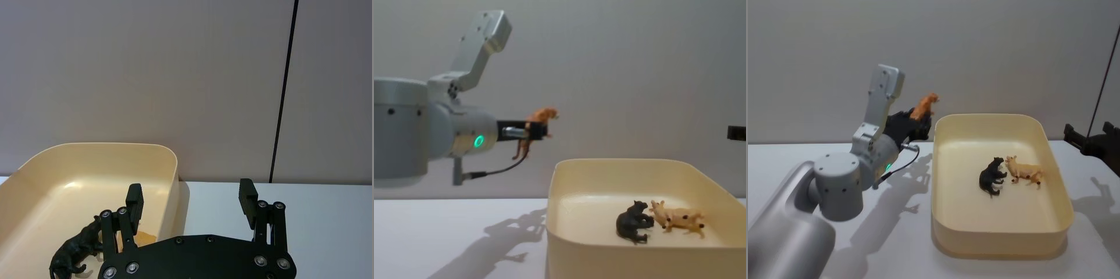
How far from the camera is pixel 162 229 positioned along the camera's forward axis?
260 mm

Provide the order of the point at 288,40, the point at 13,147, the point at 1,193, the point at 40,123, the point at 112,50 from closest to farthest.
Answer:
the point at 288,40
the point at 112,50
the point at 1,193
the point at 40,123
the point at 13,147

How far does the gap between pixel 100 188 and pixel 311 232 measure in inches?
13.69

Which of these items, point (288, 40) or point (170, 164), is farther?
point (170, 164)

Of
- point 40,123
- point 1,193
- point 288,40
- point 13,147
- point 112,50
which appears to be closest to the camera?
point 288,40

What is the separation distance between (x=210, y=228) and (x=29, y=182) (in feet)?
0.970

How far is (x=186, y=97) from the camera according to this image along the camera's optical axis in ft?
1.068

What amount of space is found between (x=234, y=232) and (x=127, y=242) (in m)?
0.238

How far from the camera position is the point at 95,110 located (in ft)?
1.175

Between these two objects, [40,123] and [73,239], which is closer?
[73,239]

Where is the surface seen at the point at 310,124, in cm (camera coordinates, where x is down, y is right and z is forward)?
(-2.1, 17.8, 32.8)

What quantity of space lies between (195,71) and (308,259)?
0.284m

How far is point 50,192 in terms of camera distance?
1.304 ft

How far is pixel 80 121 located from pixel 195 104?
0.633 feet

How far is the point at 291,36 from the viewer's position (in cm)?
26.4

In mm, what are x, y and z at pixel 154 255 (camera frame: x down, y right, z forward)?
(54, -15, 106)

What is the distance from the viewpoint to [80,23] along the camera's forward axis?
28.4 centimetres

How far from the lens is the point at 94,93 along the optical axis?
34.0cm

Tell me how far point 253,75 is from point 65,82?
0.881 feet

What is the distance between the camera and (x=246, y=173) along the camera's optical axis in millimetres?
394

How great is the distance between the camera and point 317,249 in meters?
0.299

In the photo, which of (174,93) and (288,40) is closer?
(288,40)

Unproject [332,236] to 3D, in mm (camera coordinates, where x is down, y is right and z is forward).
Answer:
(134, 200, 311)
